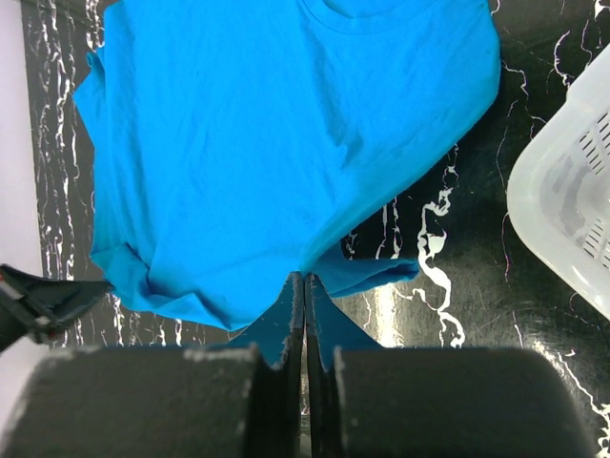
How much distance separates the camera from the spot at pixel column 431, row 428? About 1.2 in from the camera.
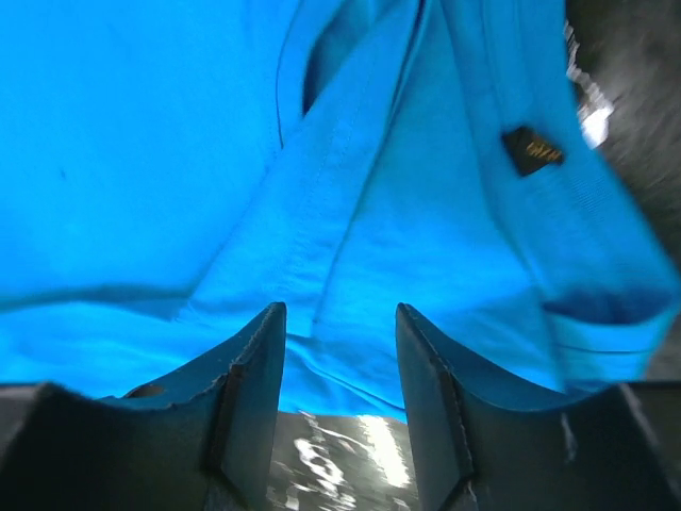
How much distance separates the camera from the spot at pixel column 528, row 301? About 6.5 in from the camera.
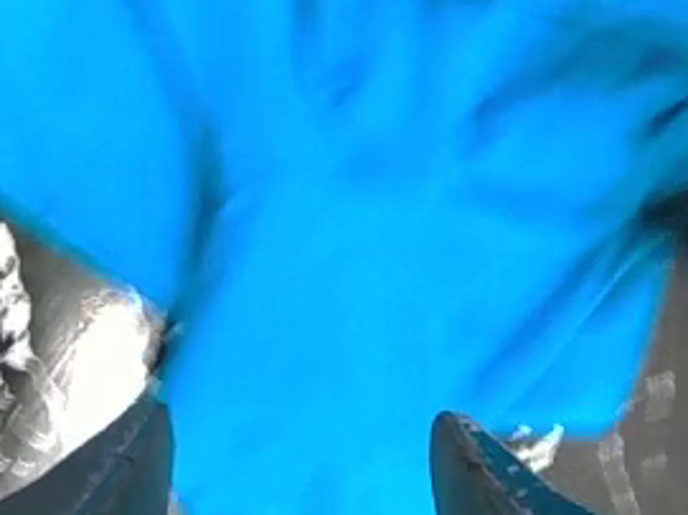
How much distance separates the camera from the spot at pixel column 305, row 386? About 12.9 in from the camera.
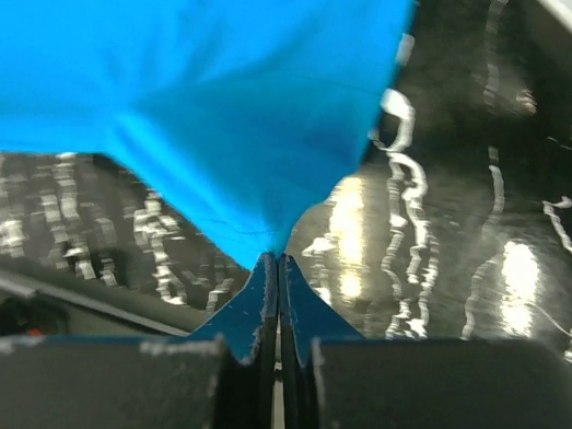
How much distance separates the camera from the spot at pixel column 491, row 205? About 9.2 in from the camera.
